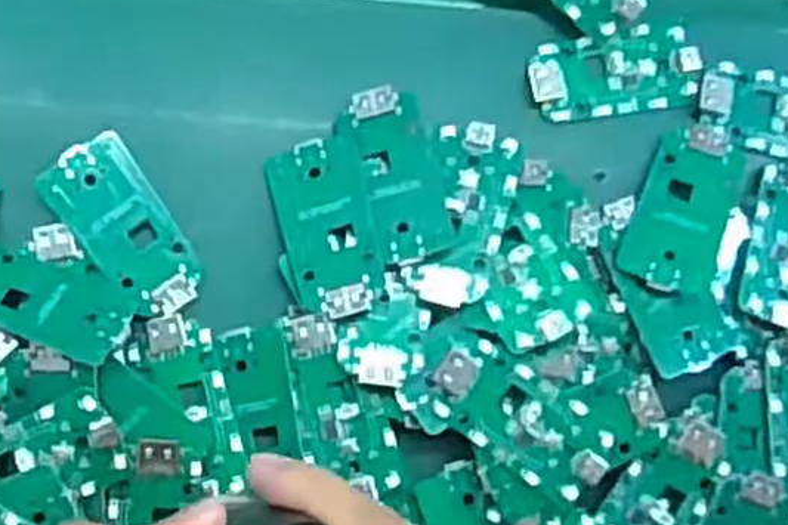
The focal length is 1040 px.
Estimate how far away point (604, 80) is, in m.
0.37
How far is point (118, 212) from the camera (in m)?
0.35
